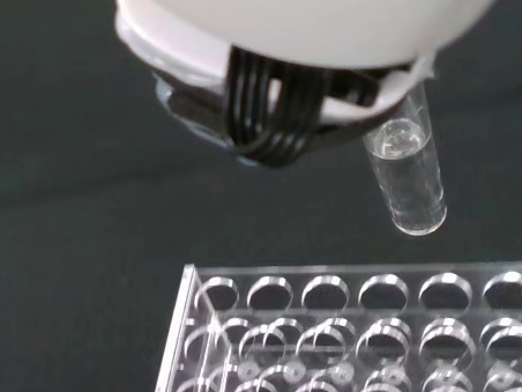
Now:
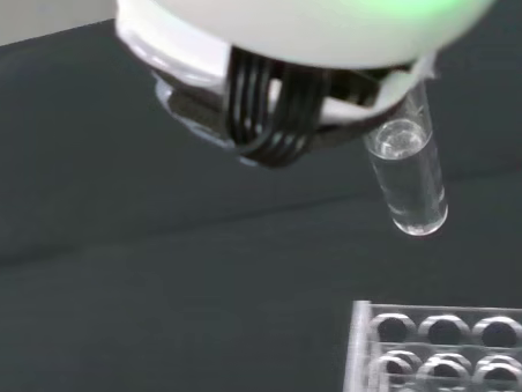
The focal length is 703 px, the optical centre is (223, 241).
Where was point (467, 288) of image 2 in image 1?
[314, 255]
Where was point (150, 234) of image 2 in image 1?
out of view
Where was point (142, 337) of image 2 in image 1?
out of view
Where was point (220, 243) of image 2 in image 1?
[65, 218]
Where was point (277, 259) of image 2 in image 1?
[125, 233]
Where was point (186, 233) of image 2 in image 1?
[30, 208]
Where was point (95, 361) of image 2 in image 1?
out of view
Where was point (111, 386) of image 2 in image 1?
out of view
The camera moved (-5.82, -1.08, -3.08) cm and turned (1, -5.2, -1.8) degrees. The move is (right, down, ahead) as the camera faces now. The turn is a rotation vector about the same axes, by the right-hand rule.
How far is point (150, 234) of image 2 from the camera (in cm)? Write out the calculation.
Match in image 1: out of view, so can't triangulate
Depth by eye ≈ 52.7 cm
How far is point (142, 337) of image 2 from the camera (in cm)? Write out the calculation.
Match in image 1: out of view, so can't triangulate
Depth by eye ≈ 46.7 cm
